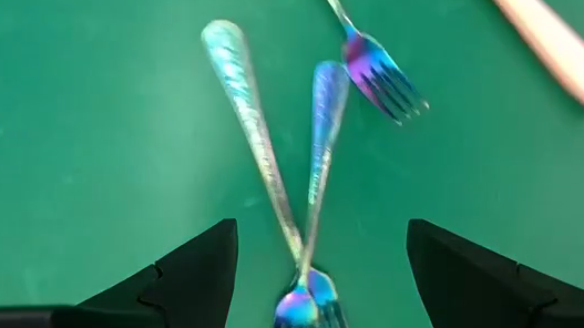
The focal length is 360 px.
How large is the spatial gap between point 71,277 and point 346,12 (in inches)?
8.23

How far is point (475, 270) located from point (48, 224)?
0.690ft

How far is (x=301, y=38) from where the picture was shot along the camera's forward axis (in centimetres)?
19.4

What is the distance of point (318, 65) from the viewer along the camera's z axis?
19.5 cm

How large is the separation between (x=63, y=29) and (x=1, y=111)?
0.181 feet

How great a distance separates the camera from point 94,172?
0.194m

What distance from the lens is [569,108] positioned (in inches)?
7.94

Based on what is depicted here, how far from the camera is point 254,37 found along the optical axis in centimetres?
19.4

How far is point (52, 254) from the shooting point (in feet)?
0.638

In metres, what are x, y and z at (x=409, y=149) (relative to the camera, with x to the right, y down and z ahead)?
(0.065, -0.008, 0.199)

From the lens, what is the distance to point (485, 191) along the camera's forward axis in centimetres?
20.2

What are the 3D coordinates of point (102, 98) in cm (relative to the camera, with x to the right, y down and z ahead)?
(-10.2, -3.5, 19.2)

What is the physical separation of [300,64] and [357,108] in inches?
1.52

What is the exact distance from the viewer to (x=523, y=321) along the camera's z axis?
60mm

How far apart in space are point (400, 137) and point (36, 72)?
0.200 meters

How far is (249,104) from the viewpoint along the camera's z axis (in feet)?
0.639

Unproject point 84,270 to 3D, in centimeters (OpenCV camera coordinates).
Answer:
(-11.5, 5.9, 19.6)

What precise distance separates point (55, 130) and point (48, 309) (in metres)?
0.190
